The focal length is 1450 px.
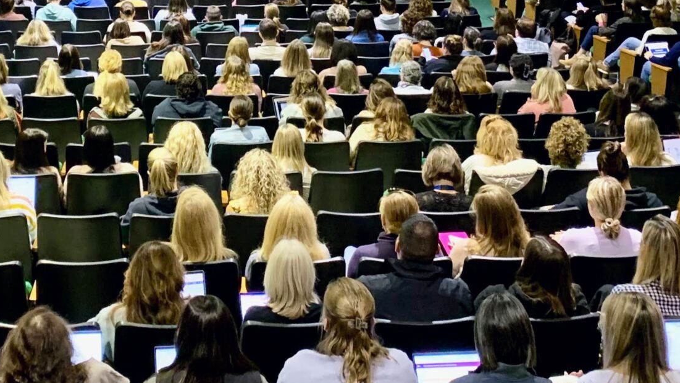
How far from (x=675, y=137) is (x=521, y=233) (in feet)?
7.94

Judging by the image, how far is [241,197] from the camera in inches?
261

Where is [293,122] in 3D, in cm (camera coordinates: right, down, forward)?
(-27, -41, 859)

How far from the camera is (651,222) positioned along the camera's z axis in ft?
17.8

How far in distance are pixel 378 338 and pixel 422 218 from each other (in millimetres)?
582

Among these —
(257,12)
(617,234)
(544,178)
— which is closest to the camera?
(617,234)

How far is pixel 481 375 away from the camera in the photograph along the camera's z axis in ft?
14.7

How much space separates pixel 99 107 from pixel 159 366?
447 cm

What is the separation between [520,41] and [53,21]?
405cm

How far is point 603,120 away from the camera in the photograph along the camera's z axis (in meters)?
8.73

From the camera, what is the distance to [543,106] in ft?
30.3

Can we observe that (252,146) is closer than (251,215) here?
No

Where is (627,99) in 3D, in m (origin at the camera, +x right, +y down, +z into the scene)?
(1.67, -0.54, 8.67)

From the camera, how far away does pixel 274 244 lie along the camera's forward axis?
5.79m

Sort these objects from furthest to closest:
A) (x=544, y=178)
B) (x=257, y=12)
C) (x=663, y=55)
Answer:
1. (x=257, y=12)
2. (x=663, y=55)
3. (x=544, y=178)

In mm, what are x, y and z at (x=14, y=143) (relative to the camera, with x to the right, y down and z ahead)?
(-1897, -276, 8365)

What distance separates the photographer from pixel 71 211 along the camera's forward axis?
23.4 ft

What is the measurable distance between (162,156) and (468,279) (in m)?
1.64

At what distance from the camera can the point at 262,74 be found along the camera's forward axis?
10.8 meters

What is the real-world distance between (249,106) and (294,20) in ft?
20.0

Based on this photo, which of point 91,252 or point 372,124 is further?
point 372,124

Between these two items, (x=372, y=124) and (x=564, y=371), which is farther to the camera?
(x=372, y=124)

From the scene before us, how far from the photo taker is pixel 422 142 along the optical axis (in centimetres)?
818
